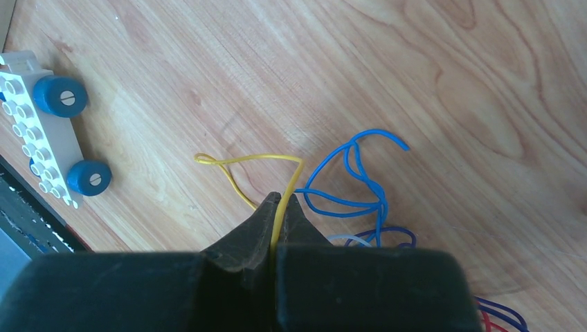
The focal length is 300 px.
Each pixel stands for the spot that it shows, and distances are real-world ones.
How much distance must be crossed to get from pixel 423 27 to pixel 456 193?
0.229ft

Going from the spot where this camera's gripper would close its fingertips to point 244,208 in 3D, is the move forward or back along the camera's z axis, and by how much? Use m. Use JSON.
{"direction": "forward", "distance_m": 0.040}

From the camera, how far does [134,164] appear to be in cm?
21.9

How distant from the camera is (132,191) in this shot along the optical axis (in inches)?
9.35

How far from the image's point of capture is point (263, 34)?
13.4cm

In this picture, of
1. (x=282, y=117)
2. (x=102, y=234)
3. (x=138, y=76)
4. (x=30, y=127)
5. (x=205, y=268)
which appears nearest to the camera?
(x=205, y=268)

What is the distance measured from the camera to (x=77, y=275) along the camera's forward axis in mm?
32

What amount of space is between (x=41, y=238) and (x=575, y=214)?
49.4cm

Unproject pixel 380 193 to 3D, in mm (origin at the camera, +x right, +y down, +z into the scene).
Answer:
(40, 13, 131)

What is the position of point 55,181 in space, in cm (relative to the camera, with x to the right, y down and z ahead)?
(-18.0, 1.3, 22.5)

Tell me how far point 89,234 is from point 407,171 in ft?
1.060

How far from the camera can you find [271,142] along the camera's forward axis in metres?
0.158

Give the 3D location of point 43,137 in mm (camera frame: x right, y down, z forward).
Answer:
(-172, -18, 204)

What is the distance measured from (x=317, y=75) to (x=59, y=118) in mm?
191

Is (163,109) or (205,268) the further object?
(163,109)

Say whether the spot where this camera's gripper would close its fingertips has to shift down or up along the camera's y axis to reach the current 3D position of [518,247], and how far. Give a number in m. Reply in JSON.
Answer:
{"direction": "down", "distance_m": 0.018}

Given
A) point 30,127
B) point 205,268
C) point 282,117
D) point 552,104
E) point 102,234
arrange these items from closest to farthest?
1. point 205,268
2. point 552,104
3. point 282,117
4. point 30,127
5. point 102,234

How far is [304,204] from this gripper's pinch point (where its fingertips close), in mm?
22

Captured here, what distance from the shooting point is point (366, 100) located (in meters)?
0.127

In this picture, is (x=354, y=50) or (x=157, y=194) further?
(x=157, y=194)

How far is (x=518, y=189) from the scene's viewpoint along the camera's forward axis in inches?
4.58

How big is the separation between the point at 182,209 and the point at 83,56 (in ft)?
0.396

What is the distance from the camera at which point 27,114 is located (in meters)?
0.194

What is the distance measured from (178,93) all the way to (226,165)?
0.165 ft

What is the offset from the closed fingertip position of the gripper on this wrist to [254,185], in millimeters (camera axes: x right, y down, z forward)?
(-16, -5, 28)

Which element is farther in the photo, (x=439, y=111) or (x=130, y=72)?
(x=130, y=72)

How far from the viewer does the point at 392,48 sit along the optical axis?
114mm
